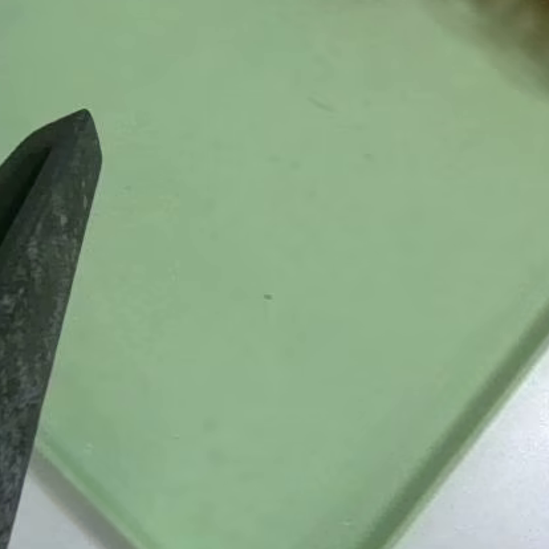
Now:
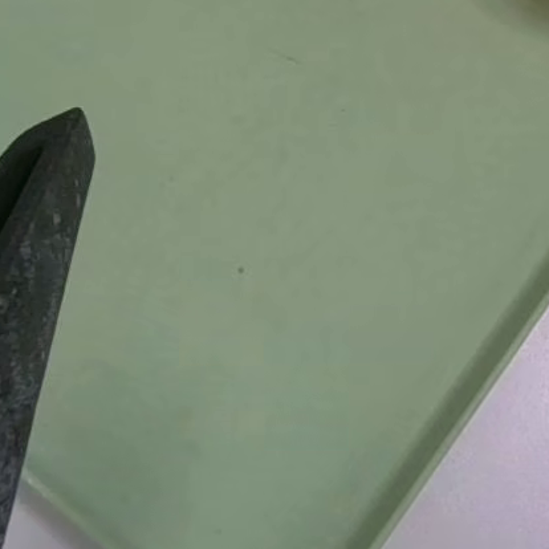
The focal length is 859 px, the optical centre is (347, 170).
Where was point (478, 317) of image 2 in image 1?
[483, 354]
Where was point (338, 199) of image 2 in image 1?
[361, 237]
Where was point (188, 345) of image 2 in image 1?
[217, 362]
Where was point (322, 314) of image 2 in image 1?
[341, 342]
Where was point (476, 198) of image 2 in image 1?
[487, 244]
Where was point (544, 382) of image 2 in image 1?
[541, 419]
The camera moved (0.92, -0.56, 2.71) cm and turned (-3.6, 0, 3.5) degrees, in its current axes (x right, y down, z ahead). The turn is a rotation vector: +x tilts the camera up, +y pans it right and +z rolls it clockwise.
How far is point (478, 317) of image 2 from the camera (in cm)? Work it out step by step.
In image 1: (483, 354)
Lens distortion: small
With the camera's turn undone = (483, 354) rotated by (3.6, 0, -3.5) degrees = (491, 290)
Shift in y = 290 - 317 = -27 px
Pixels from centre = 290 - 170 = 120 px
Depth = (focal length * move down - pixels from centre * move ahead) / shift = (859 * (-0.56) - 120 * 2.71) / (-27) = (-481.04 - 325.2) / (-27) = -806.24 / (-27) = 29.9 cm
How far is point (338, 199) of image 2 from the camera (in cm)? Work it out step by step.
In image 1: (361, 237)
Lens distortion: small
With the camera's turn undone = (361, 237) rotated by (3.6, 0, -3.5) degrees = (363, 182)
Shift in x = 363 - 338 = 25 px
Pixels from centre = 363 - 347 = 16 px
Depth = (focal length * move right - pixels from centre * move ahead) / shift = (859 * 0.92 - 16 * 2.71) / 25 = (790.28 - 43.36) / 25 = 746.92 / 25 = 29.9 cm
